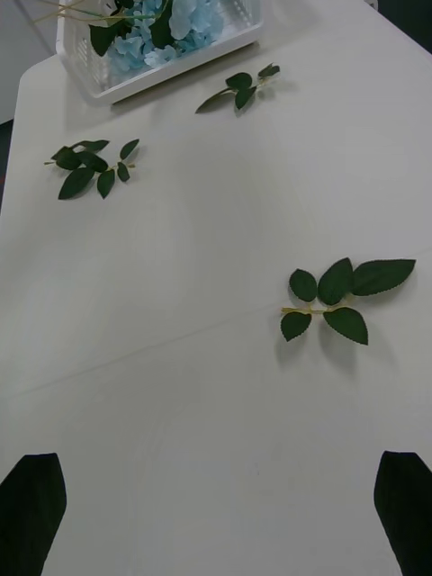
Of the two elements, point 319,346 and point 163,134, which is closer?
point 319,346

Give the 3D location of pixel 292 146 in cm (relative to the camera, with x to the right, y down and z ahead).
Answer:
(11.4, -20.0, 49.3)

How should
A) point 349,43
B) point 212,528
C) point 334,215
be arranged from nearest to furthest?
point 212,528 < point 334,215 < point 349,43

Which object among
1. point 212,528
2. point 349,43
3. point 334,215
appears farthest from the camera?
point 349,43

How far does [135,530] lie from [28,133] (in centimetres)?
76.1

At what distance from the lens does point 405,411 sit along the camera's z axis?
30.0 centimetres

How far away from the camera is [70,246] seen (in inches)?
20.79

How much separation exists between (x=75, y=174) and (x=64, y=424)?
0.402 metres

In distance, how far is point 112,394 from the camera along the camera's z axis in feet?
1.276

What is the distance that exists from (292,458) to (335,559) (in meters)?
0.075

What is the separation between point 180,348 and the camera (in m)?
0.392

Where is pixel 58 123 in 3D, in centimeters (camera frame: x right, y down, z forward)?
(-31.6, -34.2, 72.3)

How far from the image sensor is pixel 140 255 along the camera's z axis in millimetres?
477

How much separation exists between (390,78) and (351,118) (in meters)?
0.091

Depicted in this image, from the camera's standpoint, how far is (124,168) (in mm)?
564

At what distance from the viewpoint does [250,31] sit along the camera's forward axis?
0.600m

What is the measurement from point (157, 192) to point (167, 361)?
0.268 metres

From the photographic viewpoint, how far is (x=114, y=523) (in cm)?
32.5

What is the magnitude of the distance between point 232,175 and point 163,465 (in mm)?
376

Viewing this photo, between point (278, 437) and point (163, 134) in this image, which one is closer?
point (278, 437)

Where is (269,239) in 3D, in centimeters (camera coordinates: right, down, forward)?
(7.0, -6.0, 42.7)

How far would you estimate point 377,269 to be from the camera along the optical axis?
0.361 meters

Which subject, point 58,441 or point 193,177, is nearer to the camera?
point 58,441
